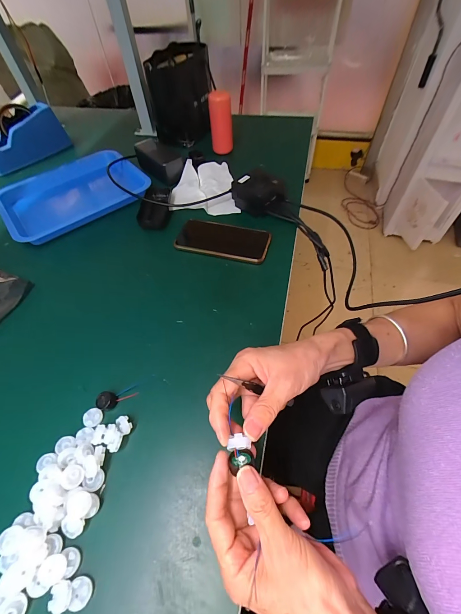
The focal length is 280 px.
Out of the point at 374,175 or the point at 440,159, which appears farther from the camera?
the point at 374,175

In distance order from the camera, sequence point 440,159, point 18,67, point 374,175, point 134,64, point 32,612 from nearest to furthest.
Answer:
point 32,612, point 134,64, point 18,67, point 440,159, point 374,175

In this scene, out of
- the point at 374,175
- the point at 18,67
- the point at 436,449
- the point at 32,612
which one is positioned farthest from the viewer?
the point at 374,175

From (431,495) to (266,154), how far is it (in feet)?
3.086

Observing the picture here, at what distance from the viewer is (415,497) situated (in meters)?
0.205

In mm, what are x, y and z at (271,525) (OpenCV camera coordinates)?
(29, 154, 195)

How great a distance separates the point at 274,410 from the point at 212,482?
0.244 feet

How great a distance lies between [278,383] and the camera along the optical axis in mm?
244

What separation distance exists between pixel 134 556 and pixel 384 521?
0.253 metres

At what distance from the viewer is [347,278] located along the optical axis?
1510 mm

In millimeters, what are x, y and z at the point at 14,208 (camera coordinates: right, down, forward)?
(-486, -221, 620)

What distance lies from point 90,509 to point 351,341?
0.313 meters

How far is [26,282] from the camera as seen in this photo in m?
0.471

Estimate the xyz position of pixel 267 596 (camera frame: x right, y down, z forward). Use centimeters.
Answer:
(2.4, 18.8, 17.9)

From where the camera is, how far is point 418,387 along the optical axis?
0.244 meters

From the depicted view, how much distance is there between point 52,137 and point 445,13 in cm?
173.2

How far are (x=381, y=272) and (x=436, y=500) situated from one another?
5.009 ft

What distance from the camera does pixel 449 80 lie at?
128.3 centimetres

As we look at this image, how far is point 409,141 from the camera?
5.097 feet

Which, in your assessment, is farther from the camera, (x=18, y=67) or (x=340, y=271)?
(x=340, y=271)

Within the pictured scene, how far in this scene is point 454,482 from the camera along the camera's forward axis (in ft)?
0.604

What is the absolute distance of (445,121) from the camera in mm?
1191

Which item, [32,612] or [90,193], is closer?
[32,612]
